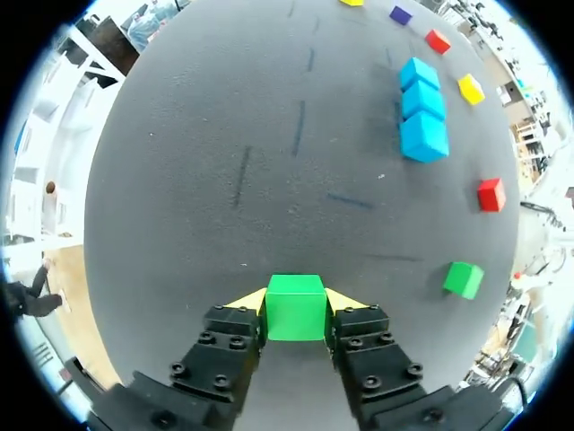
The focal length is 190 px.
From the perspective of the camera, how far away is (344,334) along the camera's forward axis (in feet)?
0.206

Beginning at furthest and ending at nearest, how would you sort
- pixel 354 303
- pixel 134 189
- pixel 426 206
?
1. pixel 426 206
2. pixel 134 189
3. pixel 354 303

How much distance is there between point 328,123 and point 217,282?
141 millimetres

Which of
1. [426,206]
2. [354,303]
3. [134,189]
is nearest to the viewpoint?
[354,303]

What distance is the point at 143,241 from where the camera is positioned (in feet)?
0.374

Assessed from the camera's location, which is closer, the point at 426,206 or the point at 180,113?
the point at 180,113

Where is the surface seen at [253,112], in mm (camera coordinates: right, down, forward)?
(-31, -79, 121)

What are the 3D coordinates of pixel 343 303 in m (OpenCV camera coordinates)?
(0.023, 0.041, 0.084)

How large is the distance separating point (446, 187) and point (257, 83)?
193 millimetres

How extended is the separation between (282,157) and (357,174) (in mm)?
55

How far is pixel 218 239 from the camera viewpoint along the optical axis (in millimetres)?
121

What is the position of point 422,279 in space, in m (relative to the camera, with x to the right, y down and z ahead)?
(0.116, 0.055, 0.137)

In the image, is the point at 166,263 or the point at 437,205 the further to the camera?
the point at 437,205

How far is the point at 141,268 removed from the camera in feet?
0.374

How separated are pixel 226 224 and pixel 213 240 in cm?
1.4

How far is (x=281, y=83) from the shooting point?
0.402 feet

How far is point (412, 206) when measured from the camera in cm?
13.4

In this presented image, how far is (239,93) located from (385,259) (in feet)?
0.567

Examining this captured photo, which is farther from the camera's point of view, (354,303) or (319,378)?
(319,378)

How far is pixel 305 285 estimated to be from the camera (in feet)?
0.338

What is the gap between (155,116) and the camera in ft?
0.369

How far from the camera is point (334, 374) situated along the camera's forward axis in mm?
132

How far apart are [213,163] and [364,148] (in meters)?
0.112
